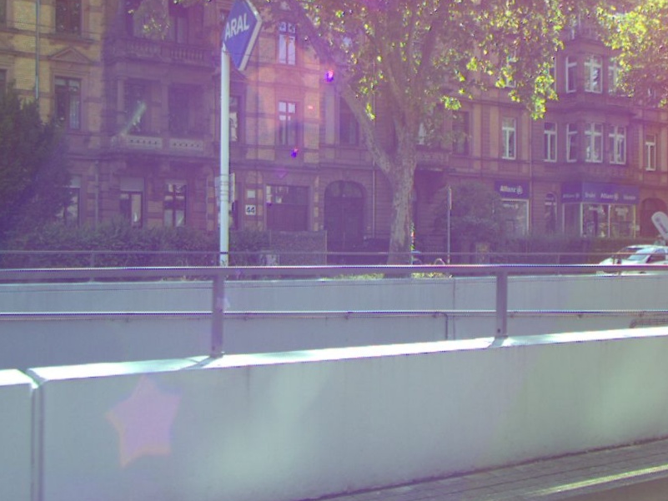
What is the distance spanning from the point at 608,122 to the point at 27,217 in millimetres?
35007

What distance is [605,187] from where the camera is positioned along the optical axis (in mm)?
47543

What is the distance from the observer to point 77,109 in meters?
31.3

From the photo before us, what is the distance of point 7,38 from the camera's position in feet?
96.6

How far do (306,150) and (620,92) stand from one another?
2132 centimetres

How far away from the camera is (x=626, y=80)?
131 ft

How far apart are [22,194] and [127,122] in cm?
1424

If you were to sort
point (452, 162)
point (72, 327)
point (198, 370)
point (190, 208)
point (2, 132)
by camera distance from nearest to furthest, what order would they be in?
1. point (72, 327)
2. point (198, 370)
3. point (2, 132)
4. point (190, 208)
5. point (452, 162)

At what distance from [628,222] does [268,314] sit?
40.0 m

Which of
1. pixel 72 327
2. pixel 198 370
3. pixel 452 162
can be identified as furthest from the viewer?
pixel 452 162

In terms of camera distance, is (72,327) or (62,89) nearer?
(72,327)

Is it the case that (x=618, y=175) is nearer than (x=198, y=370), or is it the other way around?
(x=198, y=370)

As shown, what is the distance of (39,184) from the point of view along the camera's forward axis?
25.0 meters

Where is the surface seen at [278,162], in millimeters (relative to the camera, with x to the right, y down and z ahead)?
(-2511, -3788, 36519)

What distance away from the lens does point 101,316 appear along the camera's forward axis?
11.8 m

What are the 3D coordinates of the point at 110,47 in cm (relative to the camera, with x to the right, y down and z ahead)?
(-859, -749, 3069)

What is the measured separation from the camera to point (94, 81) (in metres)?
31.7

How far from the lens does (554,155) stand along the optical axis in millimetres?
47101

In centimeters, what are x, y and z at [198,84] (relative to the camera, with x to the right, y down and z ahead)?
(-572, -670, 3406)

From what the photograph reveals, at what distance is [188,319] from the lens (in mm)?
12575

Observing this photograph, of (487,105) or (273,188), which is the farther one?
(487,105)

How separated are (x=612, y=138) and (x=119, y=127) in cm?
2981

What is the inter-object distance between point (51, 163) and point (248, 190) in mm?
12060
